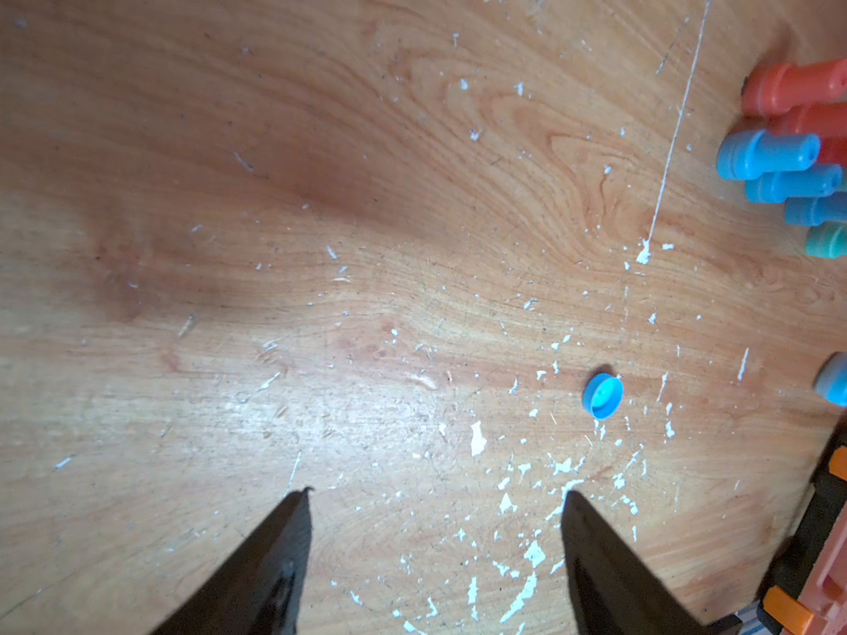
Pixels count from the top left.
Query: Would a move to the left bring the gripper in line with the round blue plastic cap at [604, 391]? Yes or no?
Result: No.
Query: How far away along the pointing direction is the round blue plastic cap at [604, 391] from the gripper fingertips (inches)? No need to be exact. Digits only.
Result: 5
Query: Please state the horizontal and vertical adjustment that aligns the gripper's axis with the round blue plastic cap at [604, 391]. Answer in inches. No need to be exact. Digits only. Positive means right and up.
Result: 4, -2
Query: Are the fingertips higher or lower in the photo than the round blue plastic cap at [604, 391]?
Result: Lower.
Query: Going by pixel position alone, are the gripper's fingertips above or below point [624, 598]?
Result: Above.
